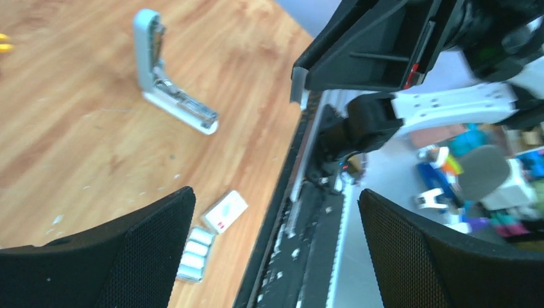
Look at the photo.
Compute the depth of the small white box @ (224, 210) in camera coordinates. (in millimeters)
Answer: 355 mm
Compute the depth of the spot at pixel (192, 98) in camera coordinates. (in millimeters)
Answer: 371 mm
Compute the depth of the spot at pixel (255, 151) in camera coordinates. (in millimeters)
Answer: 440 mm
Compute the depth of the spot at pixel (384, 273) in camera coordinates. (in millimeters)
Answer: 112 mm
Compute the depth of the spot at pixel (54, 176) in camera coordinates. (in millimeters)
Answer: 273 mm
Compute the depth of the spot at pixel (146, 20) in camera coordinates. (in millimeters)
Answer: 265 mm
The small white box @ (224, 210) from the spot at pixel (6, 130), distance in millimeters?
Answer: 233 mm
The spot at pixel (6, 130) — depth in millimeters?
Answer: 263 mm
